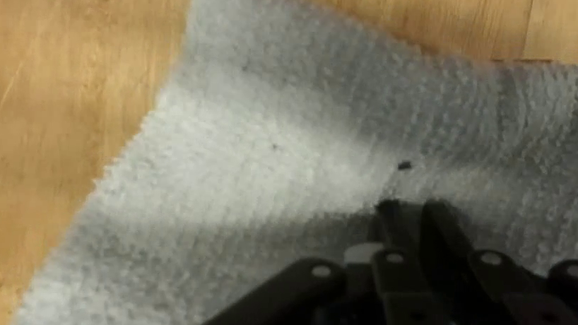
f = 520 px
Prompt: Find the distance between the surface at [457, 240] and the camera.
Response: Somewhere near 13.8 centimeters.

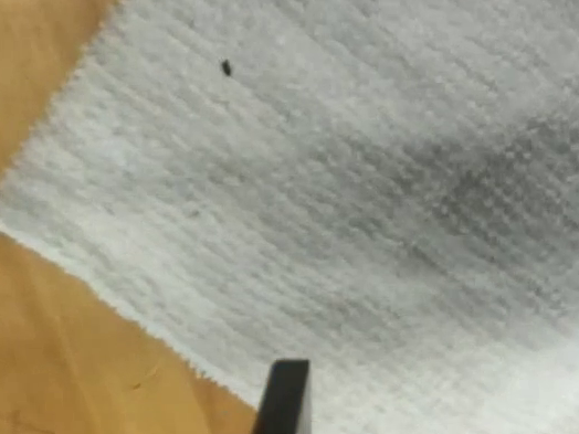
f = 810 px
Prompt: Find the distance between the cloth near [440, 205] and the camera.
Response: Somewhere near 21.3 centimeters.

